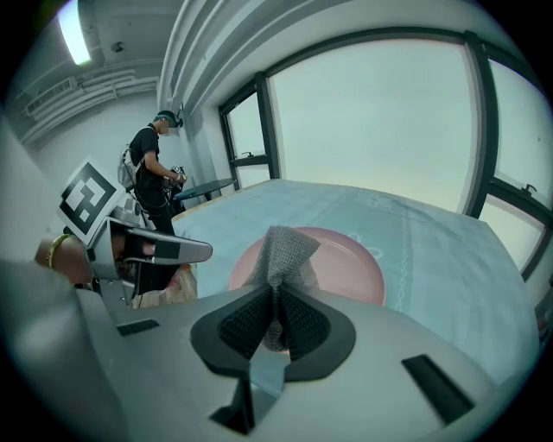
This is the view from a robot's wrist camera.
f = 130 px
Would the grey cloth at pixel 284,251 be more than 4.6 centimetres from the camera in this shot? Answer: yes
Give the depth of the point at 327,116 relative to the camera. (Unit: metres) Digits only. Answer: 0.787
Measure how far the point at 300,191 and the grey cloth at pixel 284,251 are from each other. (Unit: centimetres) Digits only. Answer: 59.0
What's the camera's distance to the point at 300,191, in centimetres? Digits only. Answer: 66.1
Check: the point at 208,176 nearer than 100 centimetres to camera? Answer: no
